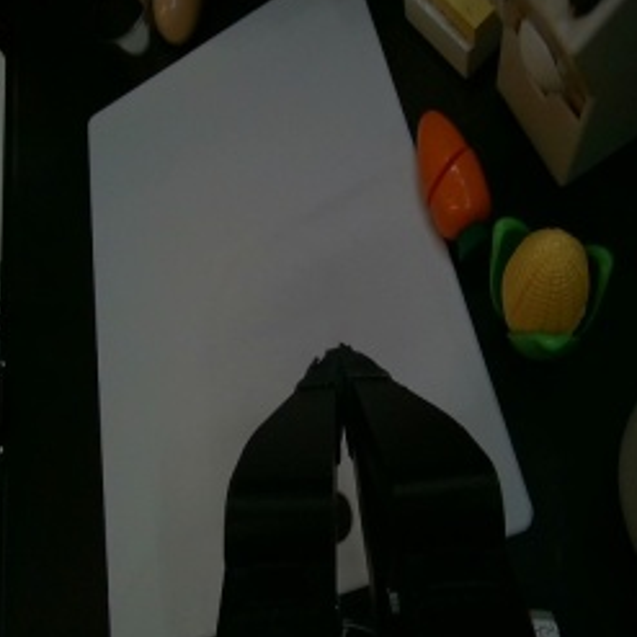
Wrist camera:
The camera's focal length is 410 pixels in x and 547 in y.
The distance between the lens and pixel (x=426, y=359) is 0.255 meters.
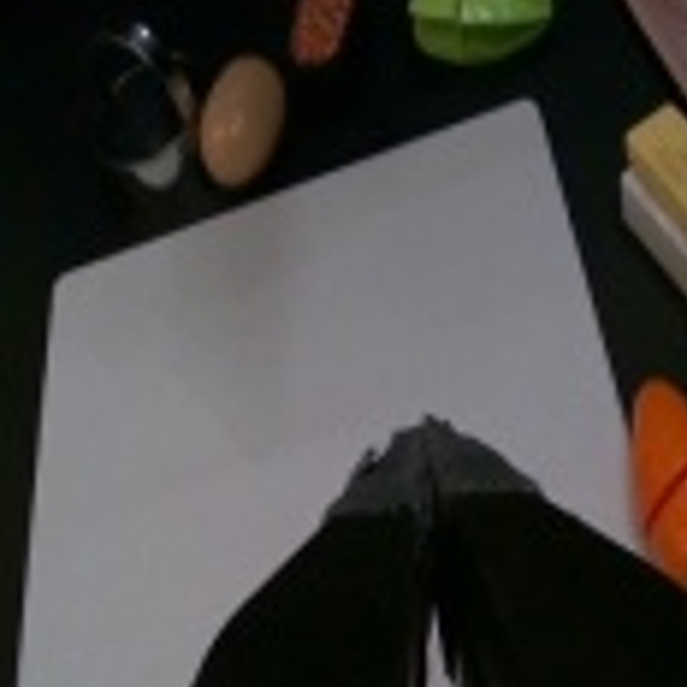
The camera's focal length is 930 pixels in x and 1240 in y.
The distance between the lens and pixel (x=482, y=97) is 0.519 meters.
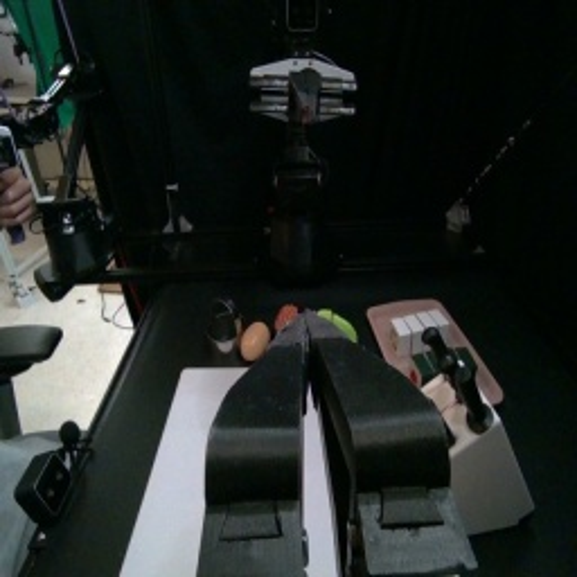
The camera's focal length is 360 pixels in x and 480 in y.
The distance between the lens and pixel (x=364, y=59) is 0.818 meters.
